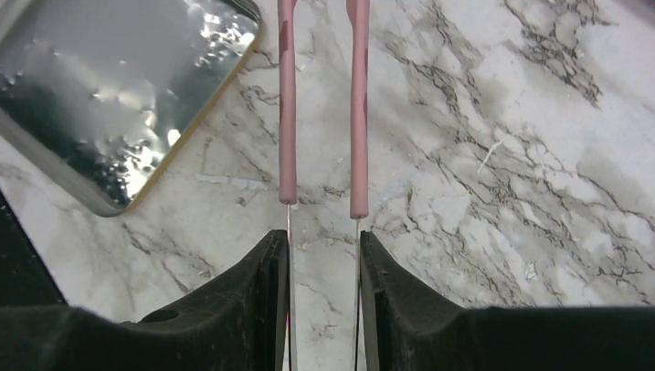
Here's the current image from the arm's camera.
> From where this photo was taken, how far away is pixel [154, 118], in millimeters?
roughly 289 millimeters
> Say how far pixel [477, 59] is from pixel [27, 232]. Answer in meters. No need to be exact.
roughly 0.35 meters
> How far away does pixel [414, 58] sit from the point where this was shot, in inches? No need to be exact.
roughly 11 inches
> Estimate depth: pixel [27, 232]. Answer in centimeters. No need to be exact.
roughly 30 centimeters
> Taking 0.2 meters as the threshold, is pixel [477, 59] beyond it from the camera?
yes
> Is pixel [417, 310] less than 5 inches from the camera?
yes
